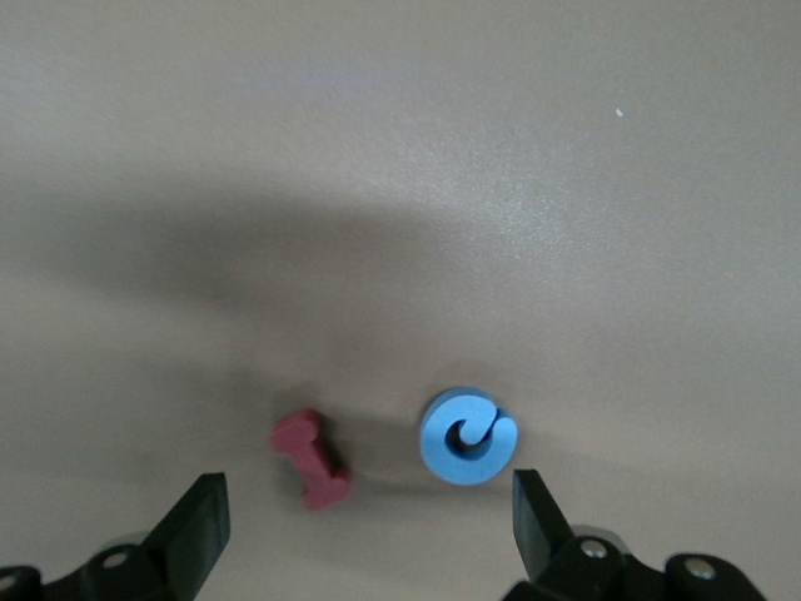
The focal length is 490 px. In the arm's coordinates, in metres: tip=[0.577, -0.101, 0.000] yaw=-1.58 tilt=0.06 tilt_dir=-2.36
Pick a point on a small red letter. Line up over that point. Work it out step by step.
Small red letter: at (312, 458)
Going straight down, the gripper lands at: (371, 467)
Error right in the picture ≈ -0.020 m
Error up in the picture ≈ 0.008 m
Picture right, in the arm's axes = (cos(yaw), sin(yaw)) = (cos(-1.58), sin(-1.58)) = (-0.009, -1.000)
Picture up, in the arm's axes = (-sin(yaw), cos(yaw)) = (1.000, -0.009)
Move = error right × picture right + error up × picture up = -0.020 × (-0.009, -1.000) + 0.008 × (1.000, -0.009) = (0.008, 0.020) m
New position = tip + move = (0.577, -0.101) + (0.008, 0.020) = (0.585, -0.081) m
Length of the move = √(0.008² + 0.020²) = 0.022 m
Lined up already (within 0.02 m)? 0.022 ≥ 0.02, so no
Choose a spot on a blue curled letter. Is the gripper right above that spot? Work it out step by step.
Blue curled letter: at (467, 436)
Going straight down, the gripper lands at: (371, 467)
Error right in the picture ≈ 0.032 m
Error up in the picture ≈ 0.014 m
Picture right, in the arm's axes = (cos(yaw), sin(yaw)) = (cos(-1.58), sin(-1.58)) = (-0.009, -1.000)
Picture up, in the arm's axes = (-sin(yaw), cos(yaw)) = (1.000, -0.009)
Move = error right × picture right + error up × picture up = 0.032 × (-0.009, -1.000) + 0.014 × (1.000, -0.009) = (0.014, -0.032) m
New position = tip + move = (0.577, -0.101) + (0.014, -0.032) = (0.591, -0.133) m
Length of the move = √(0.014² + (-0.032)²) = 0.035 m
Lined up (within 0.02 m)? 0.035 ≥ 0.02, so no
